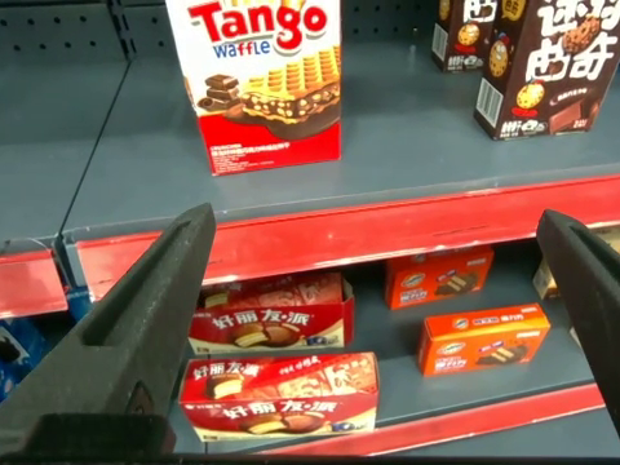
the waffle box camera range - 28.9 centimeters
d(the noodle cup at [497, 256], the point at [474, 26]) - not in view
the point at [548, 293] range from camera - 66.9 centimeters
